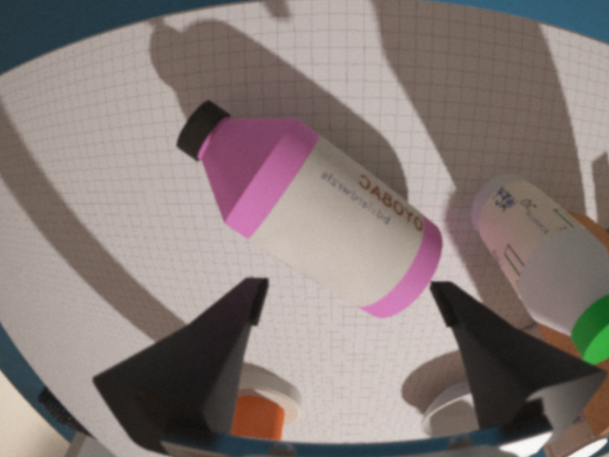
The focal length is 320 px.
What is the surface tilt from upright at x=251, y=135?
About 31°.
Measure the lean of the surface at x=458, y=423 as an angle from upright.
About 40°.
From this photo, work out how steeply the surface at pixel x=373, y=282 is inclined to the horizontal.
About 0°.
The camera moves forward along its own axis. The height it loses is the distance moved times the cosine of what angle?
About 30°.
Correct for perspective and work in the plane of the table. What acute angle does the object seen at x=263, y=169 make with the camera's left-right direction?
About 35°.
